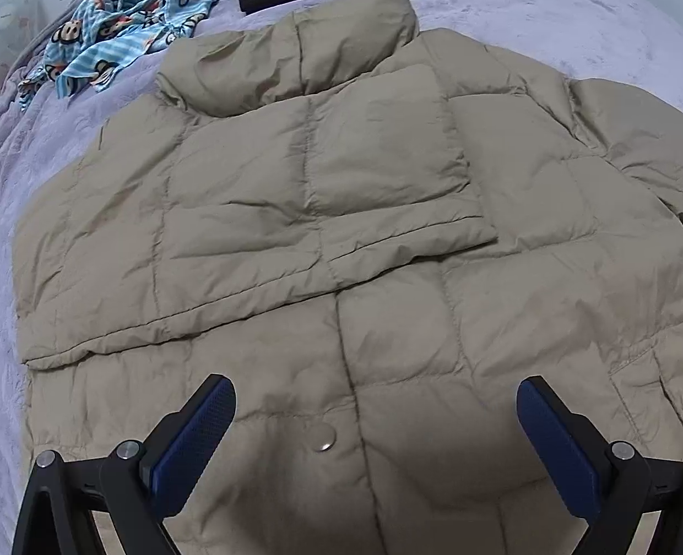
Say the depth of the round metal snap seen at (325, 436). I need it in cm. Leave out the unit. Answer: 14.6
Figure out whether the point at (489, 188) or the point at (155, 86) is nearer the camera. Answer: point at (489, 188)
How far is the point at (315, 293) to the point at (489, 188) (cm)? Leave out the unit. Answer: 11.7
which one closer to camera, the point at (407, 59) or the point at (390, 217)? Answer: point at (390, 217)
What's the camera's distance to the point at (125, 293) (cm)? Leave out the unit. Answer: 17.6
The point at (315, 293) — depth (cm)? Leave out the unit. Answer: 17.3
Give the depth of the point at (475, 215) relative to the camera. I need it in cm. Leave out the unit. Answer: 17.5
